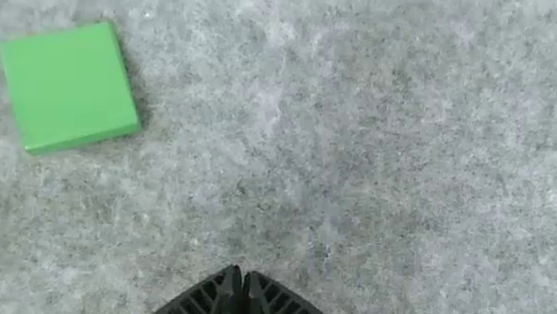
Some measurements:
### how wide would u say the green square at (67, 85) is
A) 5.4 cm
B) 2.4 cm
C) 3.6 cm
C

